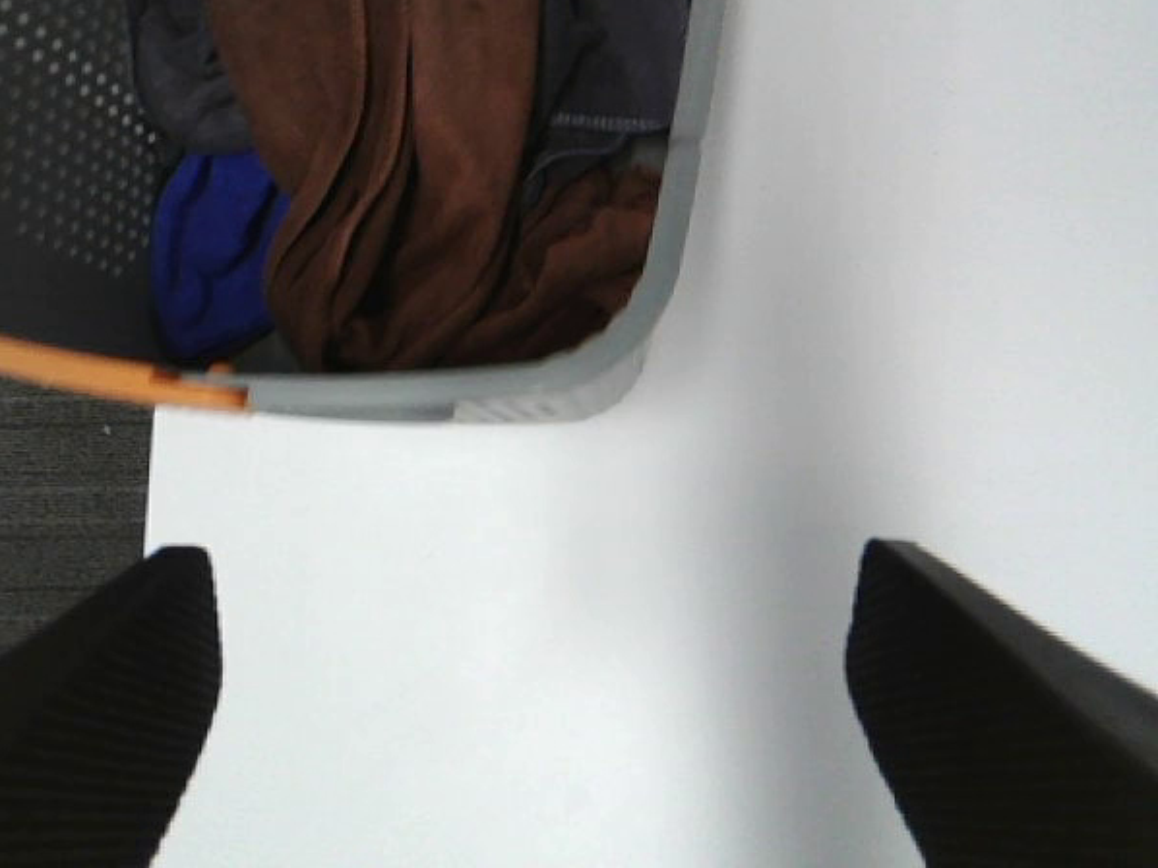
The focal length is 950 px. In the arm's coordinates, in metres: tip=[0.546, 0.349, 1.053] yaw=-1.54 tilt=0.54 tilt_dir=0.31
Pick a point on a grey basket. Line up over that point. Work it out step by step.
Grey basket: at (665, 229)
Going straight down, the gripper lands at: (632, 539)
Gap right in the picture ~ 0.017 m
Gap up in the picture ~ 0.095 m
Picture right, in the arm's axes = (cos(yaw), sin(yaw)) = (cos(-1.54), sin(-1.54)) = (0.031, -1.000)
Picture up, in the arm's axes = (-sin(yaw), cos(yaw)) = (1.000, 0.031)
Move = gap right * picture right + gap up * picture up = 0.017 * (0.031, -1.000) + 0.095 * (1.000, 0.031) = (0.096, -0.014) m
New position = tip + move = (0.546, 0.349) + (0.096, -0.014) = (0.642, 0.335) m
Distance to move = sqrt(0.096**2 + (-0.014)**2) = 0.097 m
Already lined up (within 0.02 m)? 0.097 >= 0.02, so no
